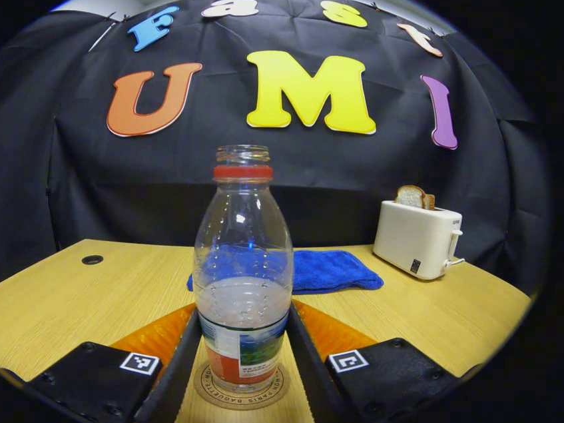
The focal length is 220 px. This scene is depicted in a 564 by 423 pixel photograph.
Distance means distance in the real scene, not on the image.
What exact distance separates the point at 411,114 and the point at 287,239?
0.66m

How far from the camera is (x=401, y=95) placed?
1.581ft

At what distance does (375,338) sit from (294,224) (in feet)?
1.15

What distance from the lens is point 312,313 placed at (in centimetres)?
11.4

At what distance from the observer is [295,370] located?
148 mm

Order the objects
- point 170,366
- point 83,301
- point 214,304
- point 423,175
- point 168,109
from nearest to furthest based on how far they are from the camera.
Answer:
1. point 170,366
2. point 214,304
3. point 83,301
4. point 168,109
5. point 423,175

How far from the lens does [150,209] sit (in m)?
0.45

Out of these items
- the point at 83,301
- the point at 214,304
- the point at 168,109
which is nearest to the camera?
the point at 214,304

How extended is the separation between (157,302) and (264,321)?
23.6 cm

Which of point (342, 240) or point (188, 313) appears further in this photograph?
point (342, 240)

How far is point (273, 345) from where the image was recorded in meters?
0.10

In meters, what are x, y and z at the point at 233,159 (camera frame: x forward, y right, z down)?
(0.092, -0.021, -0.027)

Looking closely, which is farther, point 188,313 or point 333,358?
point 188,313

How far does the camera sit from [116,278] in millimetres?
272

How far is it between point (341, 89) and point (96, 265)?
2.427ft

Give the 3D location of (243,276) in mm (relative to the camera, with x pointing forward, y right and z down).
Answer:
(89, -16, 32)

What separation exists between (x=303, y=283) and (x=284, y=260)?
0.787 ft

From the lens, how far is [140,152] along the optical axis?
16.58 inches

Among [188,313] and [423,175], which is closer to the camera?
[188,313]

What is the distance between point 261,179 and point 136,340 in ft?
0.36

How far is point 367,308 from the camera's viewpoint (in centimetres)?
26.6

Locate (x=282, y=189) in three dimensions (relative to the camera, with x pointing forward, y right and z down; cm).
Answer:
(47.5, 0.1, -5.6)

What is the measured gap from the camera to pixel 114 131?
401 millimetres
